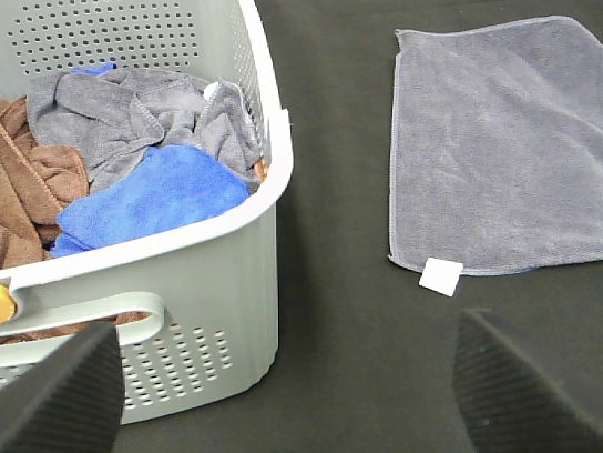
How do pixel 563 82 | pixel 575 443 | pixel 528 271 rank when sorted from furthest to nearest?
pixel 563 82, pixel 528 271, pixel 575 443

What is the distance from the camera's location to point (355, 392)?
1.236ft

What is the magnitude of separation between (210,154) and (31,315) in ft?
0.78

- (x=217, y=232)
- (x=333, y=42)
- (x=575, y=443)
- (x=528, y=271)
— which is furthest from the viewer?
(x=333, y=42)

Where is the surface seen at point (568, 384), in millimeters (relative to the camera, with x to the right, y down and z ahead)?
(41, 24, 88)

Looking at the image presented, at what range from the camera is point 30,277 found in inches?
8.16

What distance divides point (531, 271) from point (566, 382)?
381mm

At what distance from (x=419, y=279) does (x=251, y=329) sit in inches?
6.88

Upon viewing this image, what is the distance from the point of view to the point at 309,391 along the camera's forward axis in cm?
37.7

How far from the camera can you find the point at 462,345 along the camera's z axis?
0.384 feet

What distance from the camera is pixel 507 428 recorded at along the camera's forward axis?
100 millimetres

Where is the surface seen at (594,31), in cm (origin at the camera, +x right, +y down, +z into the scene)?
(34.8, -23.1, 66.2)

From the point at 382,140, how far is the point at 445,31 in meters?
0.22

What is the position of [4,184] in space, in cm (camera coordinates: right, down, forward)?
(-22.1, -3.1, 40.3)

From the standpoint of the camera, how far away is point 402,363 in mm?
391

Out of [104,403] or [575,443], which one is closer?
[575,443]

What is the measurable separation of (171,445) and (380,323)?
0.17 metres

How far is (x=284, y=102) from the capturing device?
57.3cm

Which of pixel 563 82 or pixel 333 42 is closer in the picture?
pixel 563 82

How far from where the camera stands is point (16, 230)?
39.7cm

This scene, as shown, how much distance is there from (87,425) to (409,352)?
0.32 metres

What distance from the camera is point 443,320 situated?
41.3 cm

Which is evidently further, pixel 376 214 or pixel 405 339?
pixel 376 214
